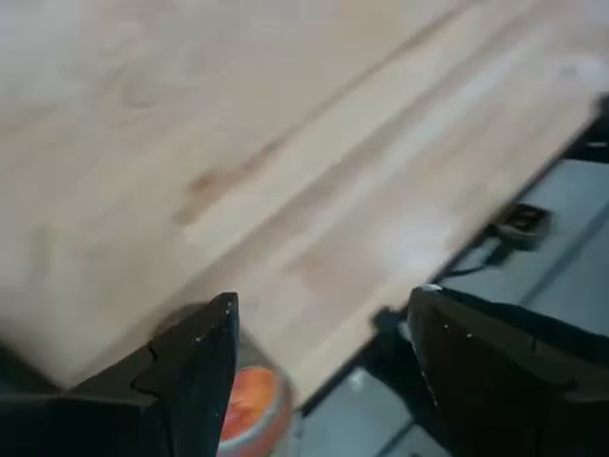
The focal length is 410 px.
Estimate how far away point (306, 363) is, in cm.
38.8
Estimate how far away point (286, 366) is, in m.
0.375
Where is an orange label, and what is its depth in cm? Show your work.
Pixel: (253, 392)
Opposite edges: (243, 432), (259, 368)
Size in the image = sqrt((259 - 243)^2 + (432 - 368)^2) = 66 px
Physical size ≈ 4.2 cm
Distance = focal length * physical size / size in the image = 410 * 4.2 / 66 = 26.1 cm
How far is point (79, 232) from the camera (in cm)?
25.4
